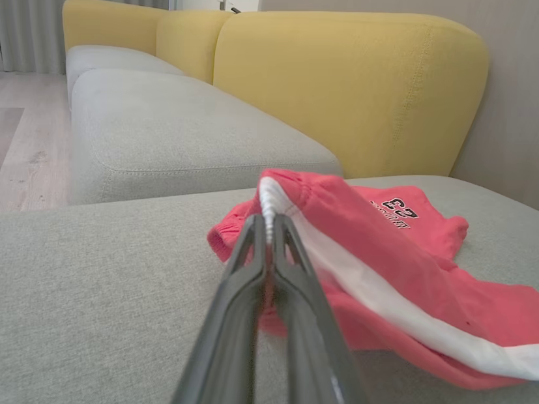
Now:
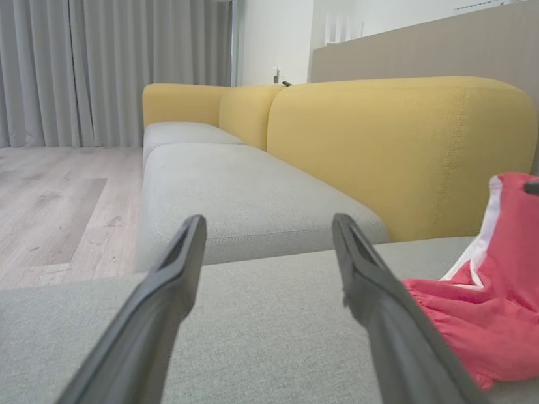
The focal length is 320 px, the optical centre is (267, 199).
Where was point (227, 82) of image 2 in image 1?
[164, 4]
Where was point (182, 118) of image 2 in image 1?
[112, 43]
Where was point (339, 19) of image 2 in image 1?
out of view
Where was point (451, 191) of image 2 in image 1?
[405, 131]
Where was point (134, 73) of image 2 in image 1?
out of view
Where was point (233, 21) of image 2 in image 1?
out of view
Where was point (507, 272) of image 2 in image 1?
moved
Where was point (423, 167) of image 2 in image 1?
[381, 106]
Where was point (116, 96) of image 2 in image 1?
[28, 11]
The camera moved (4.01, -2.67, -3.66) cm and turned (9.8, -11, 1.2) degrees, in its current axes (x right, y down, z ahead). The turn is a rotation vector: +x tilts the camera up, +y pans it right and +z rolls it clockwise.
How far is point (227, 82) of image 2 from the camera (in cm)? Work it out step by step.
In image 1: (164, 4)
Lens distortion: small
With the camera's turn undone = (164, 4) rotated by (-9.8, 11, -1.2) degrees = (231, 80)
Shift in x = 231 - 227 = 4 px, too small to triangulate
Depth ≈ 365.5 cm
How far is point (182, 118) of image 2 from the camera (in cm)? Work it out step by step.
In image 1: (112, 43)
Lens distortion: small
With the camera's turn undone = (112, 43) rotated by (-9.8, 11, -1.2) degrees = (187, 116)
Shift in x = 187 - 182 = 5 px, too small to triangulate
Depth ≈ 282.7 cm
